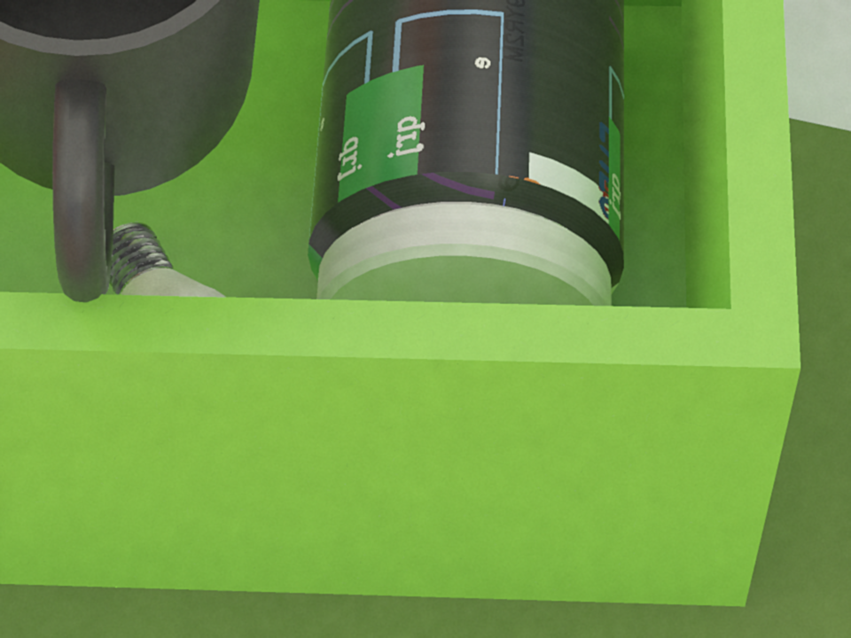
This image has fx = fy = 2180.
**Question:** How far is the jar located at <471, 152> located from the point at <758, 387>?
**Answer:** approx 10.4 cm

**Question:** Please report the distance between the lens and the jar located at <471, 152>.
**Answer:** The depth is 51.3 cm.

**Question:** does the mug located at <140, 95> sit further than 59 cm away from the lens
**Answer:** no

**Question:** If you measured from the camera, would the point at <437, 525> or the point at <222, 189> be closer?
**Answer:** That would be the point at <437, 525>.

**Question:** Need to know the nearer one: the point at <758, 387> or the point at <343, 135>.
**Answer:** The point at <758, 387> sits closer.

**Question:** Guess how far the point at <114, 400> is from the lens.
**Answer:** About 46.3 cm.

